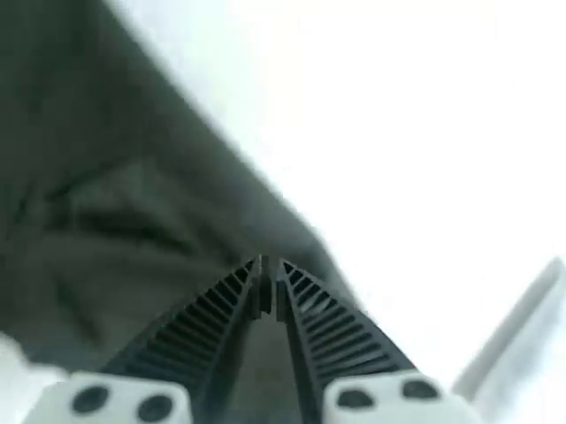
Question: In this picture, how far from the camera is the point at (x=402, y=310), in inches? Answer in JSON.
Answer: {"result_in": 7.3}

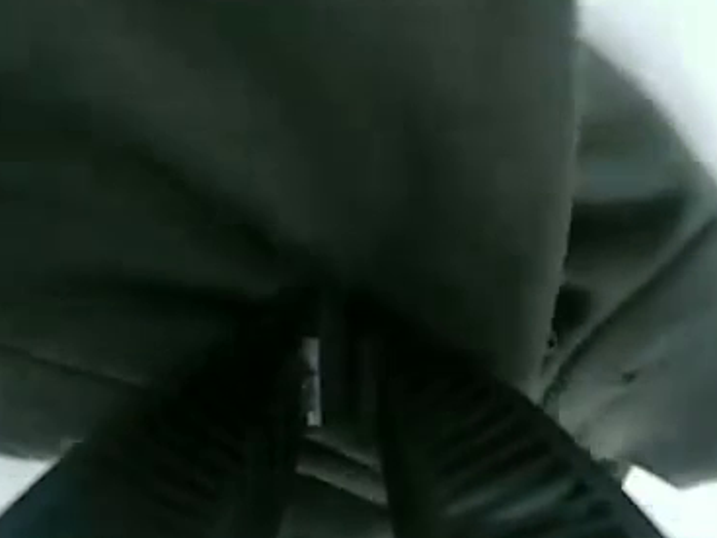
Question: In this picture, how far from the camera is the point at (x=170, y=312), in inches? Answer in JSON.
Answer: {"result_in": 5.2}

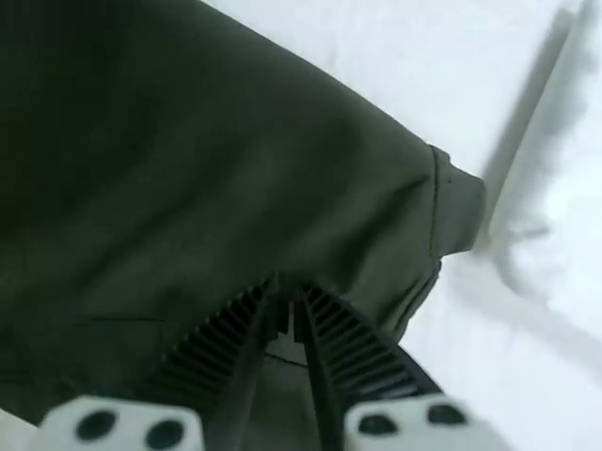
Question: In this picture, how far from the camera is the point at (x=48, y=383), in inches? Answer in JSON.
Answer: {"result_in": 5.9}

